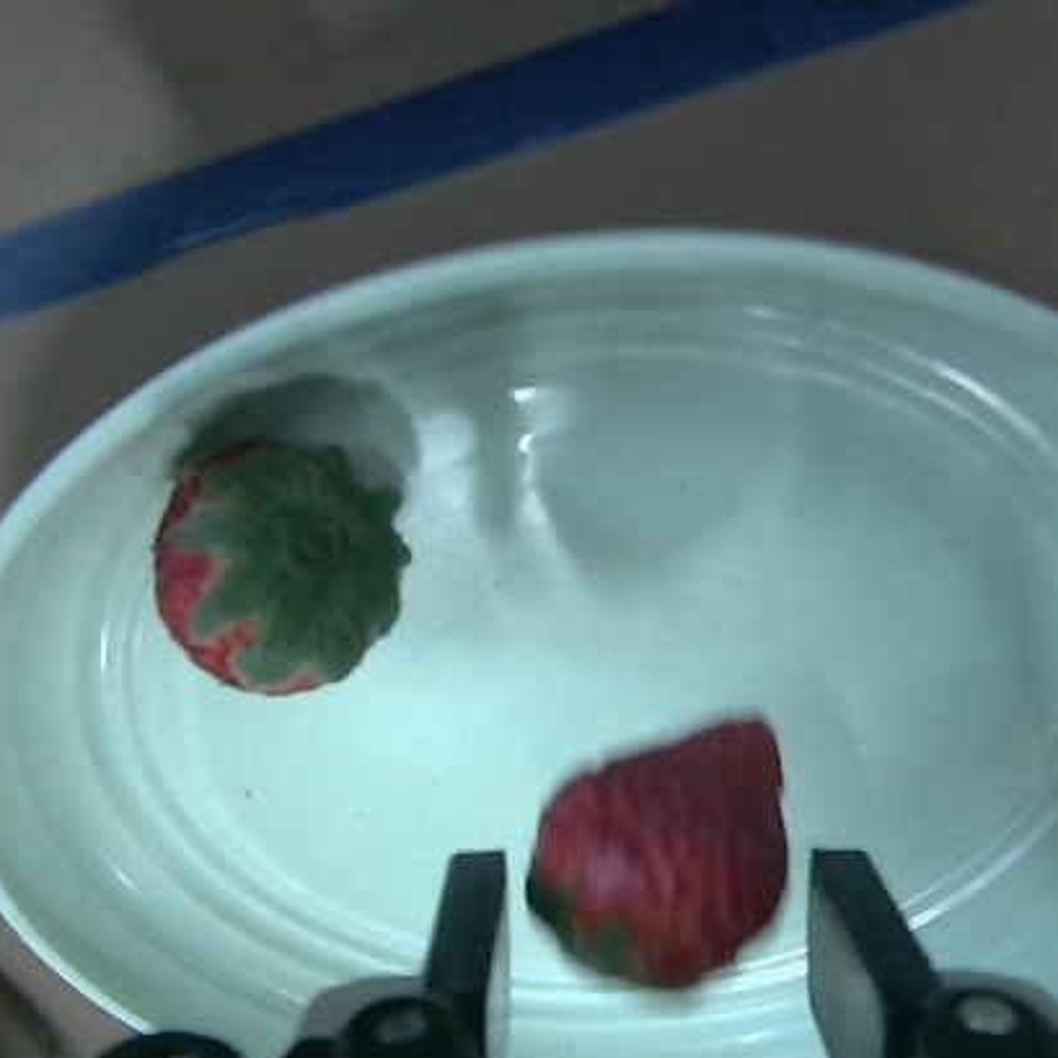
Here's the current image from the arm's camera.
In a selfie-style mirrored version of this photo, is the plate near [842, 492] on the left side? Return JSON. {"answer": "yes"}
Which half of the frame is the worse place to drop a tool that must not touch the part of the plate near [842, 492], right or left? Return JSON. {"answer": "right"}
